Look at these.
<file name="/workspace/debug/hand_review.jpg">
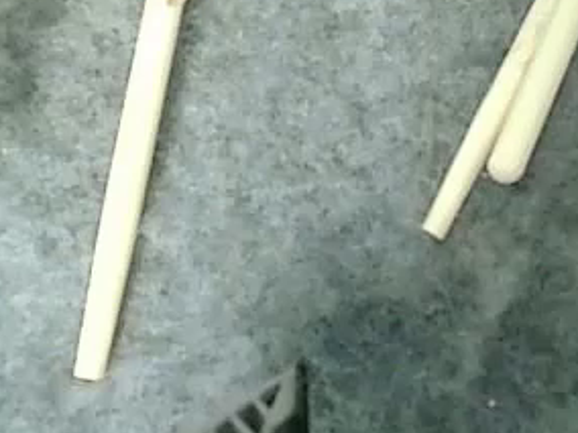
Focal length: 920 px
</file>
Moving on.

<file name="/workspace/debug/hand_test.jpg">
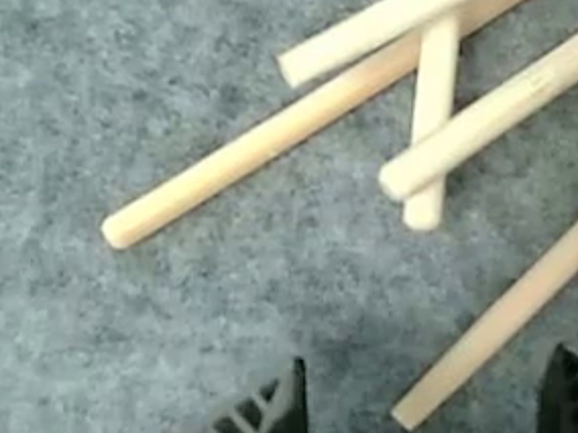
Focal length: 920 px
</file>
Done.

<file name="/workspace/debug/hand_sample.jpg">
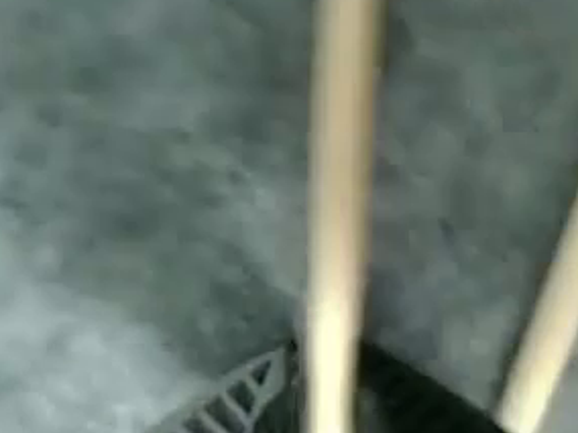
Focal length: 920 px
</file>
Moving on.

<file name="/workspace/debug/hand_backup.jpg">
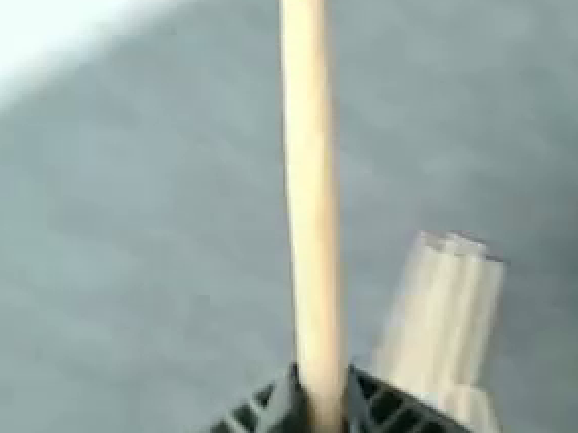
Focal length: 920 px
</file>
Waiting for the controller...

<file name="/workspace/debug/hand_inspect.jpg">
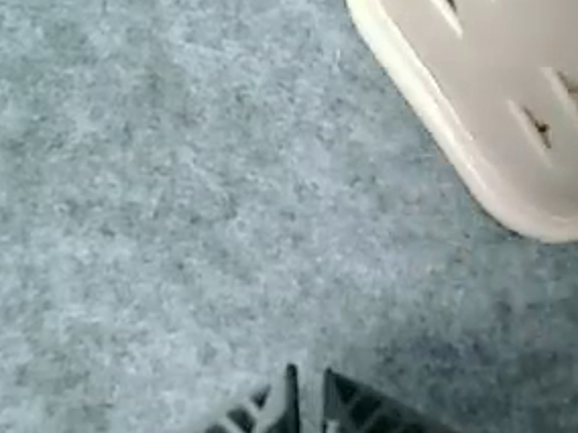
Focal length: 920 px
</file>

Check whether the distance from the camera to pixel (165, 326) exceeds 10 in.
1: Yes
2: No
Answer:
2
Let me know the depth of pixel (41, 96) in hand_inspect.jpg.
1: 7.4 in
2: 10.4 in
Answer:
1
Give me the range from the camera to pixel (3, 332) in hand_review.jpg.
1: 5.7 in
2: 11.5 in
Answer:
1
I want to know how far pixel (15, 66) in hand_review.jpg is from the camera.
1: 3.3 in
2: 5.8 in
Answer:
2
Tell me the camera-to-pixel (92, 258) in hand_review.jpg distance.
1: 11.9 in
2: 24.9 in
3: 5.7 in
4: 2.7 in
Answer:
3
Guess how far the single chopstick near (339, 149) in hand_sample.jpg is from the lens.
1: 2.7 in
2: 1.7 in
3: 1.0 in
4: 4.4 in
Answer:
4
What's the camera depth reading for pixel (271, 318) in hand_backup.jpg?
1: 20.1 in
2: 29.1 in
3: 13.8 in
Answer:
3
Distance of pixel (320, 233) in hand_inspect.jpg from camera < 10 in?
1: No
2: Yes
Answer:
2
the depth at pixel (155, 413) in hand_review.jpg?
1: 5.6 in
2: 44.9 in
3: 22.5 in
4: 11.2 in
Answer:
1
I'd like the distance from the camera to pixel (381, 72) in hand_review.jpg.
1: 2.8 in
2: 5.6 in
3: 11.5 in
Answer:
2
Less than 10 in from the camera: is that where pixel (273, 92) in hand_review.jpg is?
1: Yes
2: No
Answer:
1
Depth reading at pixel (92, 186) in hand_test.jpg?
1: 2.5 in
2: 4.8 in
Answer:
2
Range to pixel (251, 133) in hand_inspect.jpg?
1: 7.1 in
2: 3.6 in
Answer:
1
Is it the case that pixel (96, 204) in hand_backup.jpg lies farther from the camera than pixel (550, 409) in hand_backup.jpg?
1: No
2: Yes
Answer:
2
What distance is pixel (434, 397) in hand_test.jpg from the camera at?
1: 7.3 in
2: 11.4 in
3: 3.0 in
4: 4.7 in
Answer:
4
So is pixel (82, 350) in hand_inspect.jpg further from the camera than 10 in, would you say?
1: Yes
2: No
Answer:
2
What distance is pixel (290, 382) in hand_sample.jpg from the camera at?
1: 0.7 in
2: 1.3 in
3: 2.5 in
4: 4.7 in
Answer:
4
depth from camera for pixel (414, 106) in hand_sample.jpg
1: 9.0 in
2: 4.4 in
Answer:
2
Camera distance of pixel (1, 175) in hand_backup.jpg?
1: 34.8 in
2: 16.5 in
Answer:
2
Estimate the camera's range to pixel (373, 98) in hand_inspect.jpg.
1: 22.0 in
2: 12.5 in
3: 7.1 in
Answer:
3
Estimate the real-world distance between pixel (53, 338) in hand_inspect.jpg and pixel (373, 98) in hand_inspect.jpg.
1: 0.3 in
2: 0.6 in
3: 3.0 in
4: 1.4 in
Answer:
3
